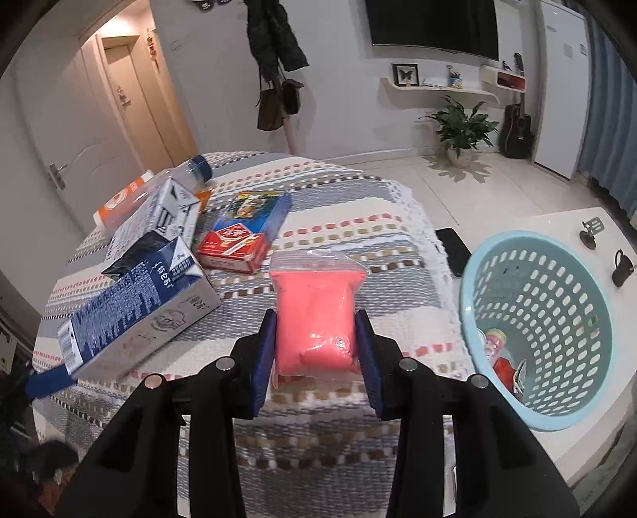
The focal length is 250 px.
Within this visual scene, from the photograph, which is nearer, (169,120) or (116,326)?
(116,326)

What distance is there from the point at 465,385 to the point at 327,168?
0.880 feet

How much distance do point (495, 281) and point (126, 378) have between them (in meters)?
0.48

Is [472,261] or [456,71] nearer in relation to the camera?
[472,261]

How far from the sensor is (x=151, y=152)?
2.30 m

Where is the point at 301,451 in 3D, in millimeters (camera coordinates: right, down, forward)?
(-9, 108, 106)

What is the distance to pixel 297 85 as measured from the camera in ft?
3.71

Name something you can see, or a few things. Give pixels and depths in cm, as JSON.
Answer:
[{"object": "pink bag", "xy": [315, 311], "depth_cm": 10.7}, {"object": "red box", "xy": [243, 235], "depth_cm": 19.7}, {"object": "blue carton", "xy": [139, 303], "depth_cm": 13.2}, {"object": "basket", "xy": [466, 287], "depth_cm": 22.7}]

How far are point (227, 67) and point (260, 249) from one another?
1663 millimetres

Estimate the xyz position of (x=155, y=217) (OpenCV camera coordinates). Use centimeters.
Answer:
(-11.1, -2.8, 13.9)

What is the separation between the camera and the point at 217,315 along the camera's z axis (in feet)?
0.57

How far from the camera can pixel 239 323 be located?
0.547ft

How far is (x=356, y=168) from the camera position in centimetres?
172.0

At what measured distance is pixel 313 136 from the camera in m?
1.62

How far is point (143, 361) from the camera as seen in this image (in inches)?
5.97

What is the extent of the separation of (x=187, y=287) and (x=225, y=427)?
11.6 cm

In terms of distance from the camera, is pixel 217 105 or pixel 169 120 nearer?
pixel 217 105

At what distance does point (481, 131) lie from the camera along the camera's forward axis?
47.97 inches
